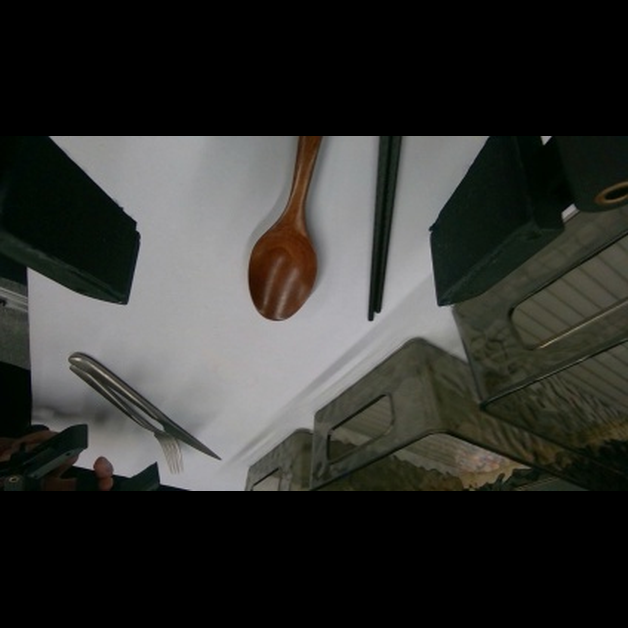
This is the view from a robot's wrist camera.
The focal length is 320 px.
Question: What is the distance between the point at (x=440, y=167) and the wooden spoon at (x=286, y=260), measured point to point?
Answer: It's about 9.5 cm.

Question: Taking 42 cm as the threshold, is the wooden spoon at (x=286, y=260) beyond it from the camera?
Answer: No

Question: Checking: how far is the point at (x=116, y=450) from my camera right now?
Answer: About 42.1 cm.

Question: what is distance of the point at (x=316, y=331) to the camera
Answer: Close to 24.9 cm.

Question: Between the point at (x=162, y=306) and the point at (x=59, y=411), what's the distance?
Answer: Straight line: 23.8 cm.

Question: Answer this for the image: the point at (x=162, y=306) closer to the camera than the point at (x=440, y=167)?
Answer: No

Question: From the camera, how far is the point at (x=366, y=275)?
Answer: I'd say 21.1 cm.

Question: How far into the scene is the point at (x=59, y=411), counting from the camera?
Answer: Approximately 35.8 cm.

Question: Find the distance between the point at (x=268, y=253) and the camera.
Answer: 18.7 cm or so.

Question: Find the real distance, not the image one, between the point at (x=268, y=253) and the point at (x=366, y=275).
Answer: About 6.6 cm, straight-line.

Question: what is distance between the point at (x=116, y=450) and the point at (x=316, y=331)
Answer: Around 35.5 cm.

